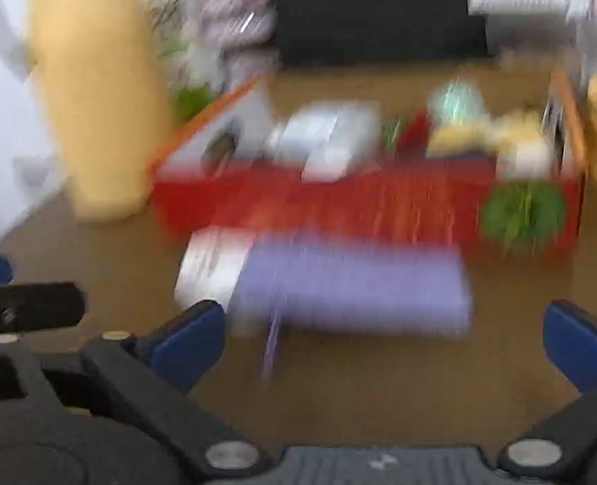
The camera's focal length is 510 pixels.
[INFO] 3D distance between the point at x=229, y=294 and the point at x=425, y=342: 12 centimeters
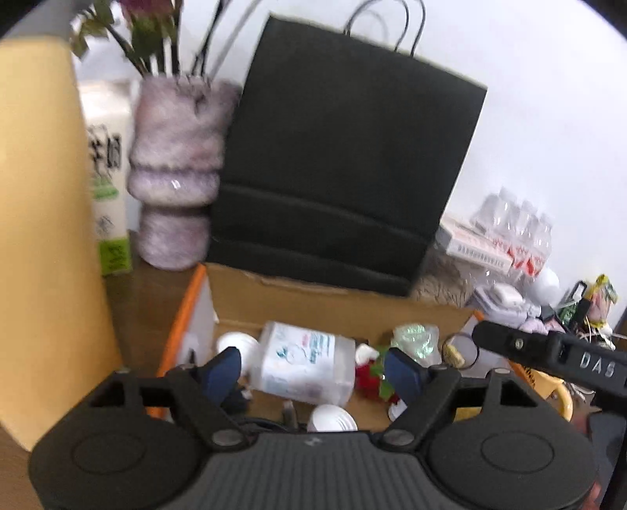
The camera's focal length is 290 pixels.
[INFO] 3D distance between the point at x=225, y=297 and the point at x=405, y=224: 21 centimeters
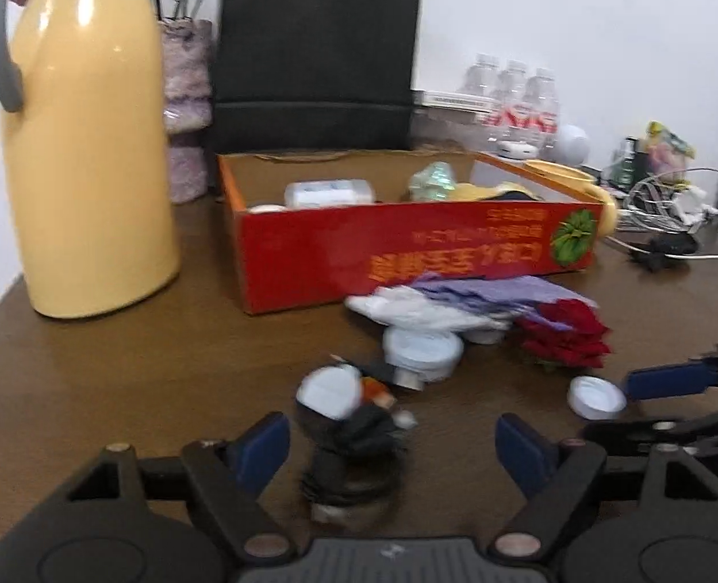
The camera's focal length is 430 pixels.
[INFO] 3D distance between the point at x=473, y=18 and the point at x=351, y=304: 59 centimeters
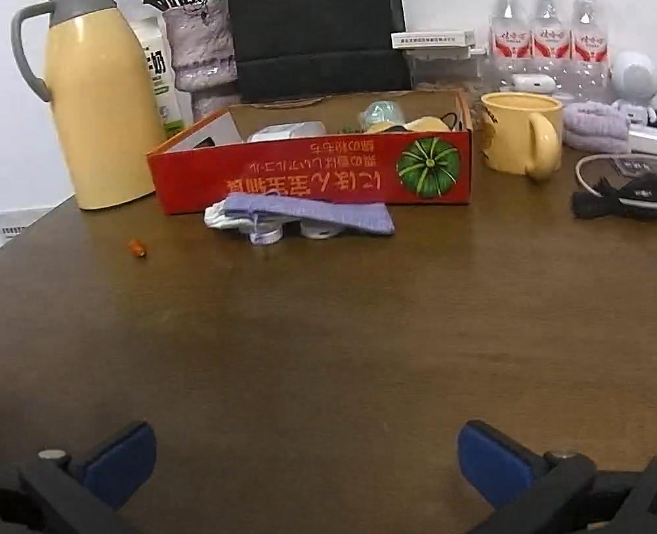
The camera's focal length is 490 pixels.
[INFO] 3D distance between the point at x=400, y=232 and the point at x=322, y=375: 18 centimeters
